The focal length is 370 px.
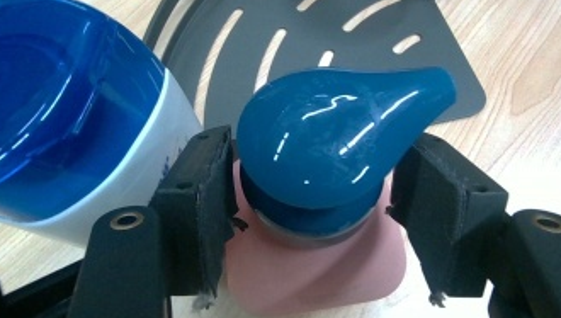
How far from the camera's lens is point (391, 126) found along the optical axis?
0.068 m

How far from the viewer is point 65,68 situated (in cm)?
6.6

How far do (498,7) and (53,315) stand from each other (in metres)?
0.326

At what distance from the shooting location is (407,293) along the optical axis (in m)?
0.200

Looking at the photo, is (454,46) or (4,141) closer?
(4,141)

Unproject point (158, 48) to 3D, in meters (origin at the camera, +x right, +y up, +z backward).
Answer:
(-0.090, 0.082, -0.270)

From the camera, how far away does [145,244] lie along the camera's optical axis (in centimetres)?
6.4

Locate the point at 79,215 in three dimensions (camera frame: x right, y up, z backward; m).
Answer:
(-0.041, -0.011, -0.076)

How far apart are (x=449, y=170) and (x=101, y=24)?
7.9 centimetres

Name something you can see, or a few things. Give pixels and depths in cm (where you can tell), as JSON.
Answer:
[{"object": "pink bottle", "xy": [320, 267]}, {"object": "blue lid", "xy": [48, 111], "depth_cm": 6.4}, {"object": "blue cap", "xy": [340, 140], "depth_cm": 6.8}]

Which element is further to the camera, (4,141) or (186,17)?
(186,17)

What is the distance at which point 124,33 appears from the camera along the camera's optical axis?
7.8 centimetres

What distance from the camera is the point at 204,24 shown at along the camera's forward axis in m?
0.281

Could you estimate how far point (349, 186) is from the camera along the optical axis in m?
0.070

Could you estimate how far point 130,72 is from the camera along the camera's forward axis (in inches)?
3.18

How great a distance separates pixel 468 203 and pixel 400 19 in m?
0.235

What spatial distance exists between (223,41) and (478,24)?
0.625ft

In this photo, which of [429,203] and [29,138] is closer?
[29,138]
